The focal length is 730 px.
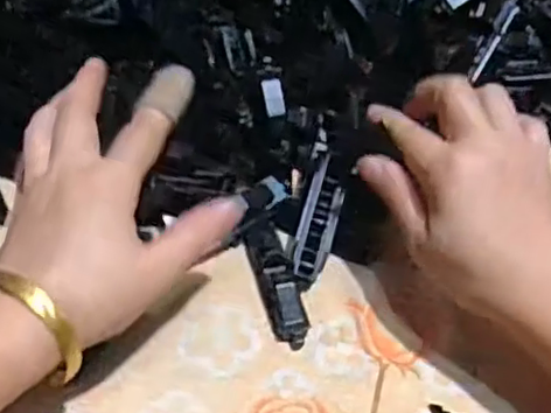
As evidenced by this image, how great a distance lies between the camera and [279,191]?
404 millimetres

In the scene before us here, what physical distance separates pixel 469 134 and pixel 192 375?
17.8 cm

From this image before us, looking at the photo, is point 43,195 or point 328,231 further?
point 328,231

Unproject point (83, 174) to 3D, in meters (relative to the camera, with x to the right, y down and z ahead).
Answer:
(-0.084, -0.013, 0.325)

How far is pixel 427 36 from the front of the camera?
19.08 inches

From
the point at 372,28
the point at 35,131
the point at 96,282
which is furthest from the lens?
the point at 372,28

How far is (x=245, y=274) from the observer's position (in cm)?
39.8

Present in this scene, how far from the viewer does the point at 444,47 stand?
48.6 cm

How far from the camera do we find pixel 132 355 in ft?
1.19

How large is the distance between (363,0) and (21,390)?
12.60 inches

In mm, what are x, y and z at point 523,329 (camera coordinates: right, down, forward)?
(111, 56, 318)

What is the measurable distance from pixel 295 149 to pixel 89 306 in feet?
0.53

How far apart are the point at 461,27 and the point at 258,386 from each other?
0.917 ft

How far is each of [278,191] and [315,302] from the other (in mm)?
65

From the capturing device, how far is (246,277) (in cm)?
39.6

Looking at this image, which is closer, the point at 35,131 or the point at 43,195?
the point at 43,195

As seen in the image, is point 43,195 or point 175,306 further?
point 175,306

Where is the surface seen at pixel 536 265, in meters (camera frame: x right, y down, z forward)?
(0.116, 0.027, 0.318)

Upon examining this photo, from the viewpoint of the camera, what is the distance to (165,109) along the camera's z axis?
348 millimetres

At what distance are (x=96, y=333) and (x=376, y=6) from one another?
0.29 metres

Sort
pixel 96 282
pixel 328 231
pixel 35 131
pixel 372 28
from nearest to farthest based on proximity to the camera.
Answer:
1. pixel 96 282
2. pixel 35 131
3. pixel 328 231
4. pixel 372 28

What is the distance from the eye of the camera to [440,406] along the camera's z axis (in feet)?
1.15

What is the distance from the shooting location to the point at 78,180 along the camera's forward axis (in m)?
0.32
